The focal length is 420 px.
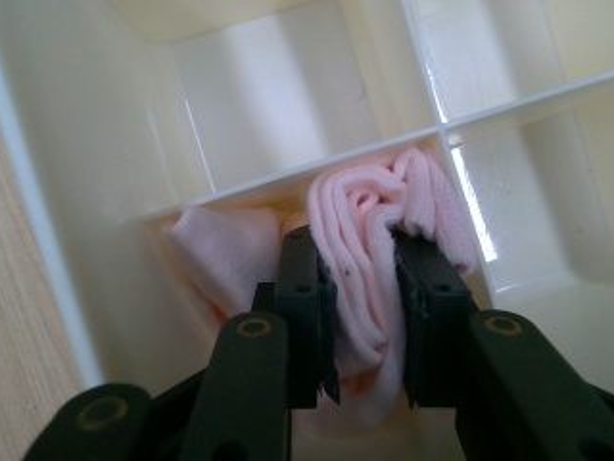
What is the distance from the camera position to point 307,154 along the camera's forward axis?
0.133 metres

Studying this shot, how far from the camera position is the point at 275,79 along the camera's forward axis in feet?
0.437

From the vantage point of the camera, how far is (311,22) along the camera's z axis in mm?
133

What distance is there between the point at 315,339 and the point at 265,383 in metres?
0.018

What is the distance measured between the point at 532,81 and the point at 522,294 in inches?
2.73

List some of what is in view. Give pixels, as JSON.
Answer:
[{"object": "folded pale pink cloth", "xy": [365, 260]}, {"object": "divider wall", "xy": [231, 189]}]

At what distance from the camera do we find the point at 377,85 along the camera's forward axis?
132mm

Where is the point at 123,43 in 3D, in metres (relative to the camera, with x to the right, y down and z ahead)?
(-0.058, -0.059, 0.133)

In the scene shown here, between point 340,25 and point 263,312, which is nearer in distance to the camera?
point 263,312

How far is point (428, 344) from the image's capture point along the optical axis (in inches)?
2.86

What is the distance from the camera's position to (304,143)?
0.133 meters

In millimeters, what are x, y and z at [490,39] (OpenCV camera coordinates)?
(60, -62, 133)

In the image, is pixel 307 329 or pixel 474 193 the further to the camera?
pixel 474 193

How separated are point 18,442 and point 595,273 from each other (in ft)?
0.641

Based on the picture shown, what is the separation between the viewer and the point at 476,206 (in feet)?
0.437

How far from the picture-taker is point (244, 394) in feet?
0.180

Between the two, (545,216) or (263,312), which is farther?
(545,216)
